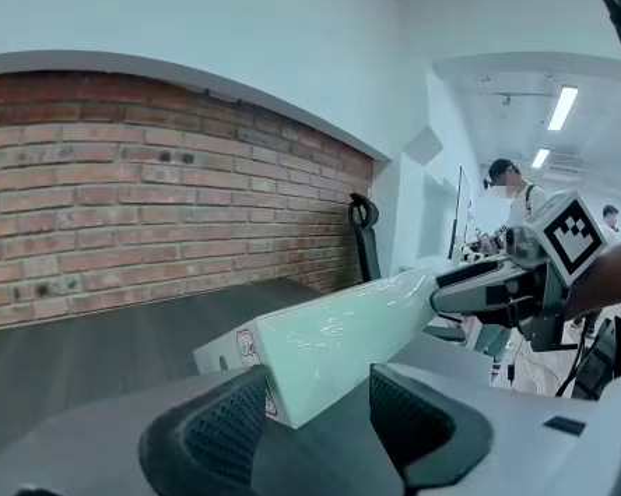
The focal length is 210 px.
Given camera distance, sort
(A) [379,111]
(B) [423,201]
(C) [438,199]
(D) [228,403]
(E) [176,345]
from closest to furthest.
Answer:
(D) [228,403], (E) [176,345], (A) [379,111], (B) [423,201], (C) [438,199]

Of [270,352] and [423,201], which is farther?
[423,201]

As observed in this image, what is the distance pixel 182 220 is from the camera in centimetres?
62.4

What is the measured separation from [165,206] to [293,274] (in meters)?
0.60

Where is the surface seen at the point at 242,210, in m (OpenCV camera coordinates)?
(-0.251, -0.141, 0.767)

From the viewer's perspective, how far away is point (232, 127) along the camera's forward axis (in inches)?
26.95

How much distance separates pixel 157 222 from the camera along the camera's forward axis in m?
0.57

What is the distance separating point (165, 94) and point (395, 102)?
4.069ft

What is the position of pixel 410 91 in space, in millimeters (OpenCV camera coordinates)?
(597, -975, 1067)

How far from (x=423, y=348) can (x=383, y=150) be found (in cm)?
107.1

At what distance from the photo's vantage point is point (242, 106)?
691mm

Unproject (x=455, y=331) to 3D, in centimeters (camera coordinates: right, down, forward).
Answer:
(57.8, 33.1, 70.0)

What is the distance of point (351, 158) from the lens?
1.16 meters

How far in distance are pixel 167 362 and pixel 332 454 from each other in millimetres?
345

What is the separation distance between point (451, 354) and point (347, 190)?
96.6 centimetres

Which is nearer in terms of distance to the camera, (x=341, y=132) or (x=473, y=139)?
(x=341, y=132)

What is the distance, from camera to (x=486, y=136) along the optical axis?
3.26m

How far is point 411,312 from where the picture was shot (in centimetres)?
15.1

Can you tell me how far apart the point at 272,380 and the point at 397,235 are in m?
1.32

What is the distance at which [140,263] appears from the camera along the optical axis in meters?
0.55

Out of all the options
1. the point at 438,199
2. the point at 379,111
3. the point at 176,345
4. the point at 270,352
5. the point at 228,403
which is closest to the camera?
the point at 228,403

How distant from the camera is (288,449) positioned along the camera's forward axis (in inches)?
8.26

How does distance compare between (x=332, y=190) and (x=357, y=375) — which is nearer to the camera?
(x=357, y=375)
